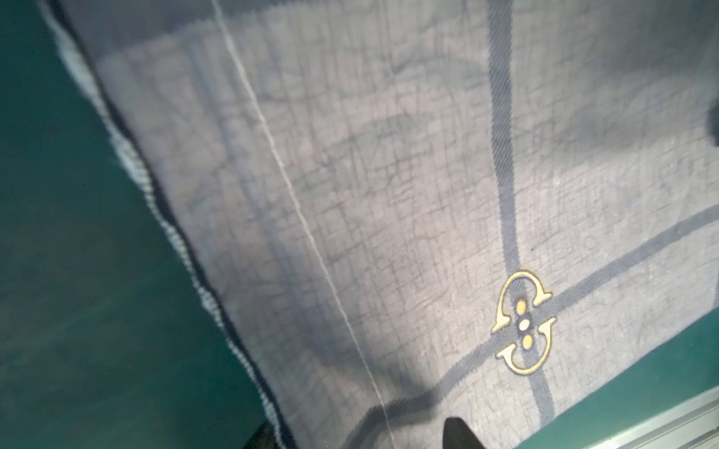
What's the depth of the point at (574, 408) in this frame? 14.5 cm.
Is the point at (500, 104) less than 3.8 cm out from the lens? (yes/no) No.
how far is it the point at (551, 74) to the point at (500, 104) 1.9 cm.
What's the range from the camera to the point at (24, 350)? 7.5 cm.
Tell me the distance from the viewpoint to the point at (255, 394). 9.2 cm.
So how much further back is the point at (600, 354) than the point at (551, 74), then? 4.4 cm.
